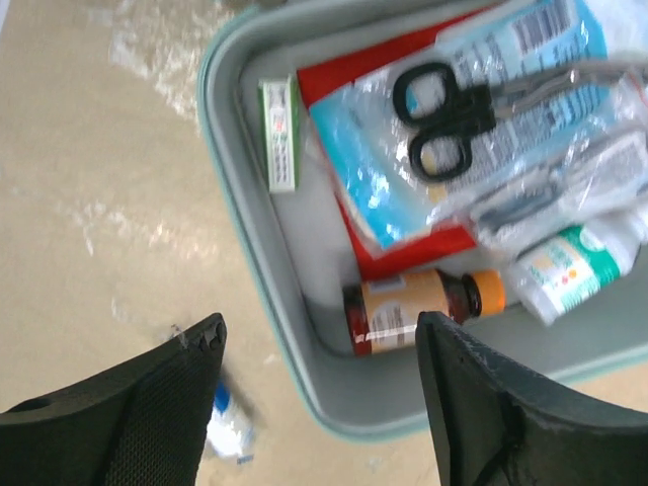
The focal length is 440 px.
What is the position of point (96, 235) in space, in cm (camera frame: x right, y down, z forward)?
(-14.1, -0.5, 27.9)

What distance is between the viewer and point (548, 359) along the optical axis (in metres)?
0.250

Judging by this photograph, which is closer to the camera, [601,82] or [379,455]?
[601,82]

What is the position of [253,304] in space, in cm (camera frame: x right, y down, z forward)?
(-4.8, 4.2, 30.1)

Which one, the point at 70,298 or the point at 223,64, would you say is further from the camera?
the point at 70,298

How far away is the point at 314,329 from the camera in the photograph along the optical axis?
0.299 metres

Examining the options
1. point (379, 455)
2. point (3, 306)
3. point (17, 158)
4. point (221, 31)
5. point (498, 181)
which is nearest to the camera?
point (221, 31)

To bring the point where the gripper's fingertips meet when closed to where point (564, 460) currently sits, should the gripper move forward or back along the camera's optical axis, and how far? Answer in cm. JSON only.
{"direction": "back", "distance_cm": 9.1}

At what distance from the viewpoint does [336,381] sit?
10.78 inches

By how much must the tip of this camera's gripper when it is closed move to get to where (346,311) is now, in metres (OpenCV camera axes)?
(0.013, 0.016, 0.123)

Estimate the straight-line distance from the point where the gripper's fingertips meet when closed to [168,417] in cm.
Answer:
6.1

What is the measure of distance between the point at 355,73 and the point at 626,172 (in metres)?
0.157

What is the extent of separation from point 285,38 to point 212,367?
0.522ft

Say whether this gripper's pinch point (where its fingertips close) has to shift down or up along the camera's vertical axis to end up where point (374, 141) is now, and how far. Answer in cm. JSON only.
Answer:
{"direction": "up", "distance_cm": 7.9}

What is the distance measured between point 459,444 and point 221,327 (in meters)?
0.079

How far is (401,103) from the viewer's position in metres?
0.210

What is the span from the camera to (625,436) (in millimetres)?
44

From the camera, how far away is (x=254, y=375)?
32.1cm

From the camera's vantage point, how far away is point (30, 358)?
0.306 metres

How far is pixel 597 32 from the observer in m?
0.204

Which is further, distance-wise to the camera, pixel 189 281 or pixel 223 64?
pixel 189 281

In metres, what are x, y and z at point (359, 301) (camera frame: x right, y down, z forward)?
(0.022, 0.035, 0.259)

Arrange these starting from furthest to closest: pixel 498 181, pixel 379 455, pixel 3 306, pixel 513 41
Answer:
pixel 379 455
pixel 3 306
pixel 498 181
pixel 513 41

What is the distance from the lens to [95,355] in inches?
12.12

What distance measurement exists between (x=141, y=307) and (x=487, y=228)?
0.747 feet

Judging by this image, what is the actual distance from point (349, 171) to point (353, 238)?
0.173ft

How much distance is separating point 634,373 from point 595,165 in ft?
0.729
